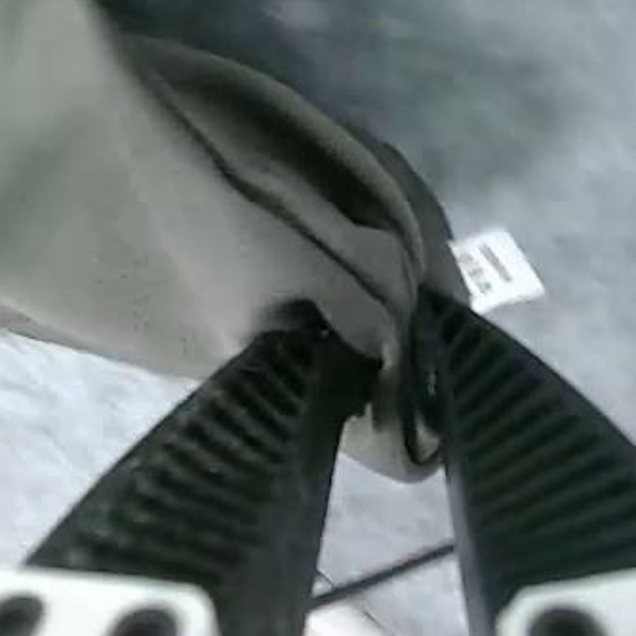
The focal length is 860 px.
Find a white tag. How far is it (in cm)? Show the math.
Location: (494, 267)
Endpoints: (466, 279), (525, 259)
Span in the image = √((525 - 466)² + (279 - 259)²) = 62 px
Actual span ≈ 1.5 cm
Depth = focal length × actual span / span in the image = 860 × 1.5 / 62 = 20.8 cm
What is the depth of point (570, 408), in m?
0.105
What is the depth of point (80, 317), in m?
0.180
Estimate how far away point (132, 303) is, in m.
0.180
